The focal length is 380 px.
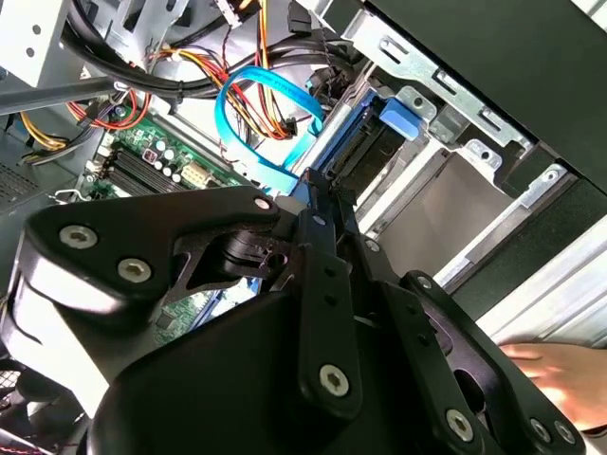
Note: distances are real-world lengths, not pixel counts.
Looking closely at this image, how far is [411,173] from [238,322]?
11.7cm

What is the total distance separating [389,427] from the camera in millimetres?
68

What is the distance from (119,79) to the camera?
0.234 meters

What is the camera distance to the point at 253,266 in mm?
113

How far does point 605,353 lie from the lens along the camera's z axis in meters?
0.363

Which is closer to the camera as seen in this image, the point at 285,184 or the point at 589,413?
the point at 285,184

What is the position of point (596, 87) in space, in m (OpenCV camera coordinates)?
(0.100, -0.047, 0.127)

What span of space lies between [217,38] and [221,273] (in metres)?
0.246

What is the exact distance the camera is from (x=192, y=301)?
39.2 cm

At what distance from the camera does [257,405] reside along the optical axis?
2.43 inches

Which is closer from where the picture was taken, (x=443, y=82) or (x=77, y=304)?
(x=77, y=304)

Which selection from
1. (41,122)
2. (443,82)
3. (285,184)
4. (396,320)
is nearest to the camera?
(396,320)

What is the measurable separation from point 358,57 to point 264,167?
132 millimetres

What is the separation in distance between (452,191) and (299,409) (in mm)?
227

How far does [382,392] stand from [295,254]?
0.042 m

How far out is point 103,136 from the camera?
325 mm

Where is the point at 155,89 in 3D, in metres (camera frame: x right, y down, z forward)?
(-0.098, -0.091, 0.250)

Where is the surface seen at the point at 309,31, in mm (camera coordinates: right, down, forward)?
(5, -118, 226)

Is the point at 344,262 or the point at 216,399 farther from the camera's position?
the point at 344,262

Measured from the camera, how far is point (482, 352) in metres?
0.098

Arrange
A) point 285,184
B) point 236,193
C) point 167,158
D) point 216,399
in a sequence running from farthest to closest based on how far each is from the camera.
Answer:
point 167,158 → point 285,184 → point 236,193 → point 216,399

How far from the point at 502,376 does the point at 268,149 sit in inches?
10.22

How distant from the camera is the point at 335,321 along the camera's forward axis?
0.077 m
